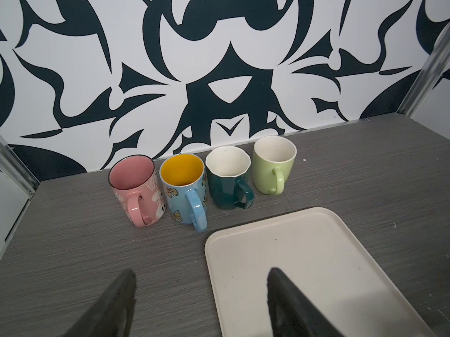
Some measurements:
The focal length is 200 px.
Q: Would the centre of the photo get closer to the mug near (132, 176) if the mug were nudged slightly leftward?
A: no
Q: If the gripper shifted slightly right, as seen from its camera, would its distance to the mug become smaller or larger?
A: larger
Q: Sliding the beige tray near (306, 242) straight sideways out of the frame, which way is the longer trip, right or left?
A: left
